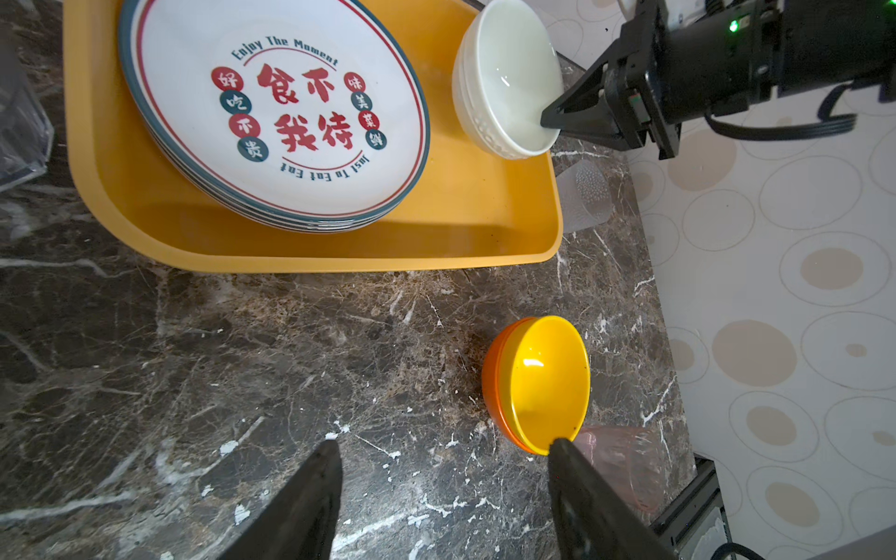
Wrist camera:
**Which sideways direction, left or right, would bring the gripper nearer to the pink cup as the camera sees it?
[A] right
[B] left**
A

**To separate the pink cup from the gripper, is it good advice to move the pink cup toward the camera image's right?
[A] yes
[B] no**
A

